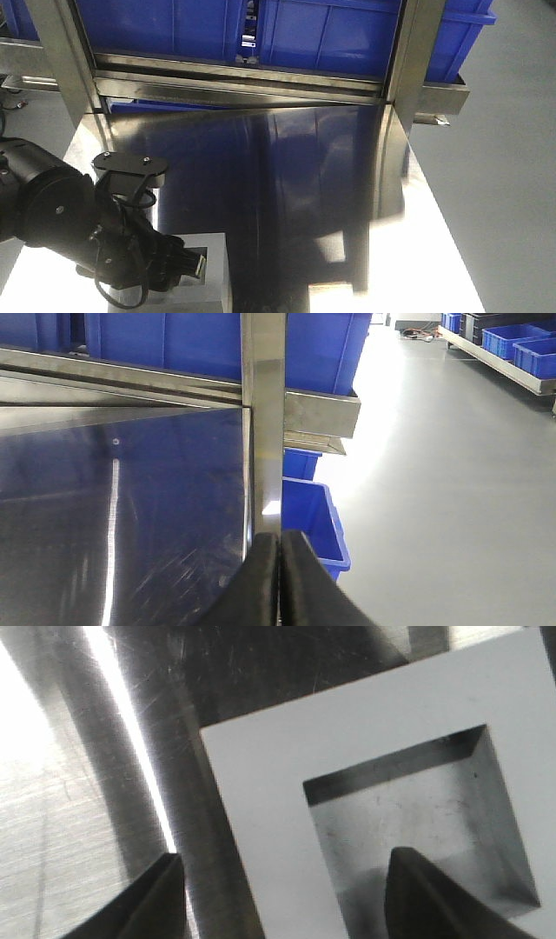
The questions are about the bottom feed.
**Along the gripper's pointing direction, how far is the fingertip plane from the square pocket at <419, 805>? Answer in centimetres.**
2.2 cm ahead.

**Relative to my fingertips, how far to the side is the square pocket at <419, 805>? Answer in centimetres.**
About 3.9 cm right, I think.

